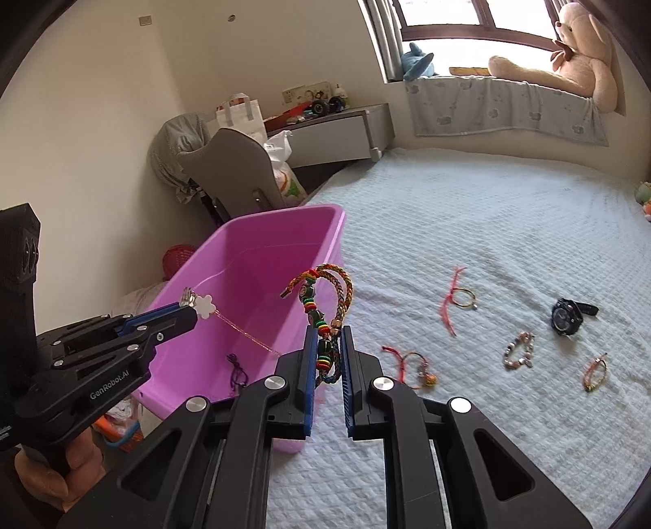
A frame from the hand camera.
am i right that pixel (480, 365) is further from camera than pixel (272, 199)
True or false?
False
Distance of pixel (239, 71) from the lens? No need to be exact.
Pixel (239, 71) sits about 114 cm away.
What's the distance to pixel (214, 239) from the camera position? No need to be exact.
Around 42 cm.
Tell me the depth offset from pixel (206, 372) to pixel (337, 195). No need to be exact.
About 46 cm further away.
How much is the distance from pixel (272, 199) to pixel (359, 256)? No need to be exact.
Close to 50 cm.
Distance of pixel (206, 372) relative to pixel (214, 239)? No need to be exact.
Roughly 24 cm.
